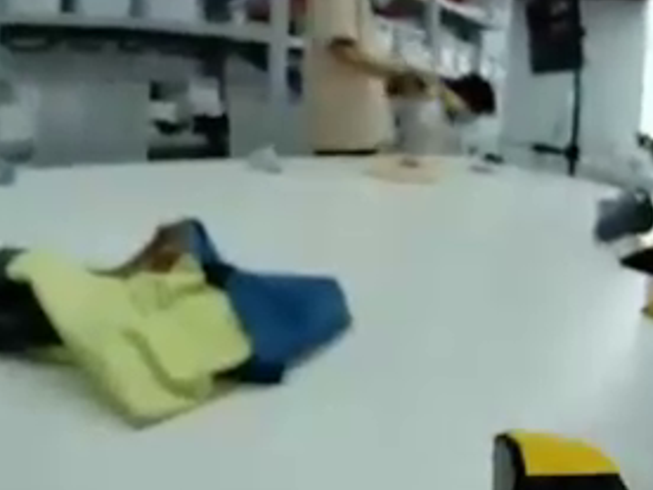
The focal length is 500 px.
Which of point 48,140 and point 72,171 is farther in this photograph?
point 48,140

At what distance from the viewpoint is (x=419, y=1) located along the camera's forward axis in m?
3.49

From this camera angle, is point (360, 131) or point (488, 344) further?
point (360, 131)

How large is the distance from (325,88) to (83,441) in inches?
60.58

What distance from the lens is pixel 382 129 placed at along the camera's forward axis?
1.72 metres

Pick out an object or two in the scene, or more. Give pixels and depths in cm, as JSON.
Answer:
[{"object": "white bench", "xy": [372, 434], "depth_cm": 27.6}]

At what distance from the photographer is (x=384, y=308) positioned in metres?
0.45

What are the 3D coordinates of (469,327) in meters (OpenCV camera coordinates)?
(0.129, 0.072, 0.430)

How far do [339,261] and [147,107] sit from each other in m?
1.58

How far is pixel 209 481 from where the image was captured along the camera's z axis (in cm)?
22.0

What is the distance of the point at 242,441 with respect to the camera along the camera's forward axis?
255 millimetres

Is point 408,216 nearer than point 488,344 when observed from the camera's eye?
No

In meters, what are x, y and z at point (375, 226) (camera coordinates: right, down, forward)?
(0.074, -0.028, 0.760)

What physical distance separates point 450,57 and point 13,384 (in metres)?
4.40

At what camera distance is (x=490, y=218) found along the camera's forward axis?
89.1 cm

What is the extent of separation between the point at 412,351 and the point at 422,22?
3853 mm

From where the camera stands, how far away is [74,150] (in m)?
1.82

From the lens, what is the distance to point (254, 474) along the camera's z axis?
0.23 meters
